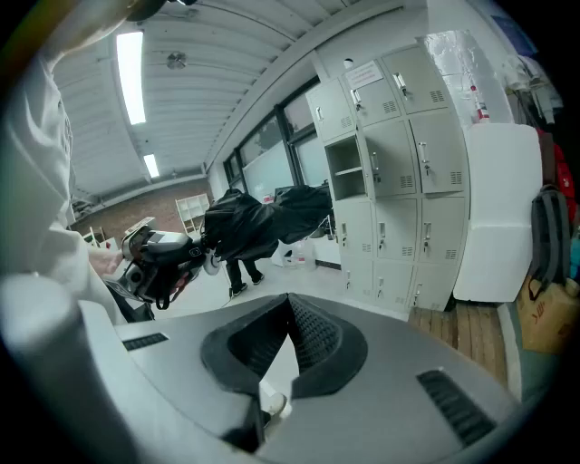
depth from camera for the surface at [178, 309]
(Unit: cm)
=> ~149.9 cm
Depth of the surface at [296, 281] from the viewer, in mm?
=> ~1749 mm
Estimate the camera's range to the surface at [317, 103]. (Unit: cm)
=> ~79.6 cm
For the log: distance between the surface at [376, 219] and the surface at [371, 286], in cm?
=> ~59.0 cm
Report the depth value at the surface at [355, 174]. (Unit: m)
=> ~1.189 m
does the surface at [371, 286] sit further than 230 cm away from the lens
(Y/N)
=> N
